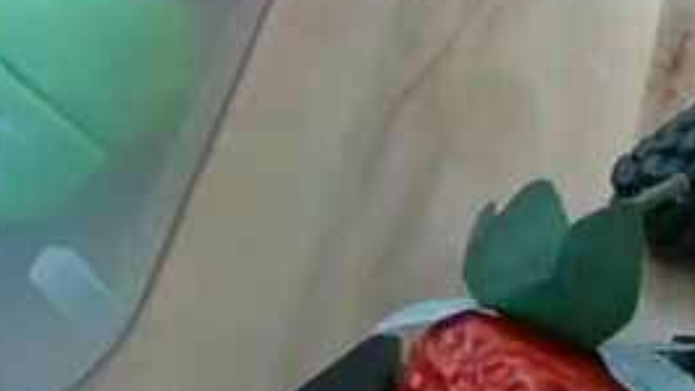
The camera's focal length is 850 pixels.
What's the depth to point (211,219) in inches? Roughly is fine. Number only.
5
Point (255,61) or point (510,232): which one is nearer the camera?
point (510,232)
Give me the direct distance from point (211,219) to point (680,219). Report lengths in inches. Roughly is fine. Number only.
3
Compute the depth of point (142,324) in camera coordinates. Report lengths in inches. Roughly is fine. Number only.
5
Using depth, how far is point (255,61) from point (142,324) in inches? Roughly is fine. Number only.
2
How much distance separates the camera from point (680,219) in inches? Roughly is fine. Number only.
4
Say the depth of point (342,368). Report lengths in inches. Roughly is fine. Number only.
4
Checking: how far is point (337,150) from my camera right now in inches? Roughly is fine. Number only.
5
